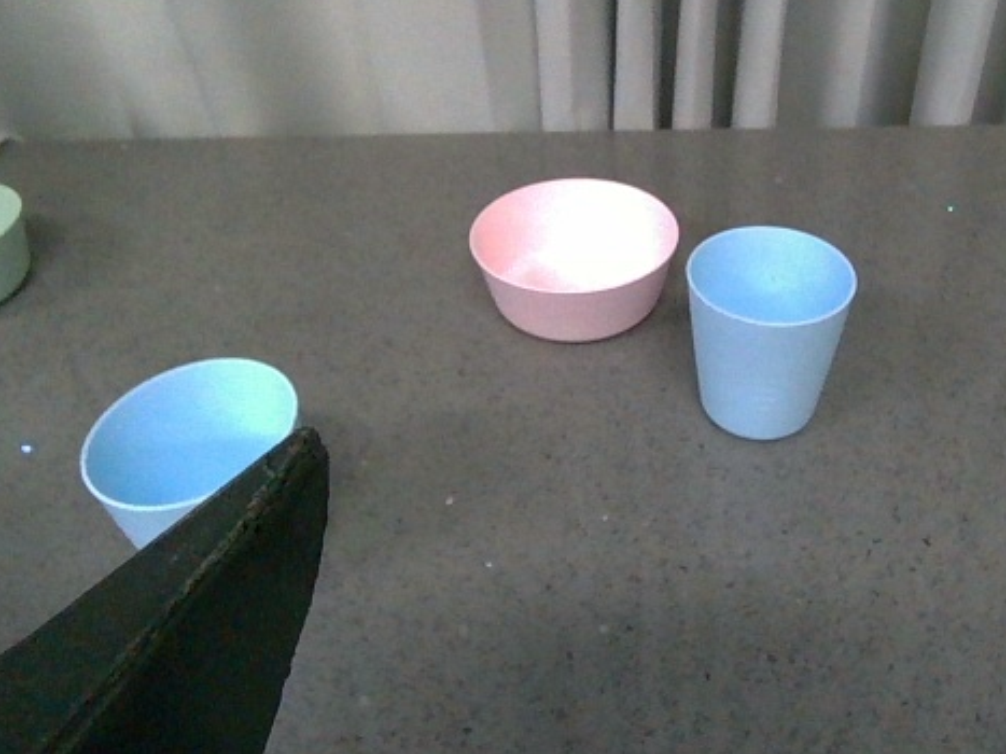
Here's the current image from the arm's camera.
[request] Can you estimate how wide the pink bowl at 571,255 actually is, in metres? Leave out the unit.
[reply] 0.114
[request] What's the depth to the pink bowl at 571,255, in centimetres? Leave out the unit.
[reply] 55.3
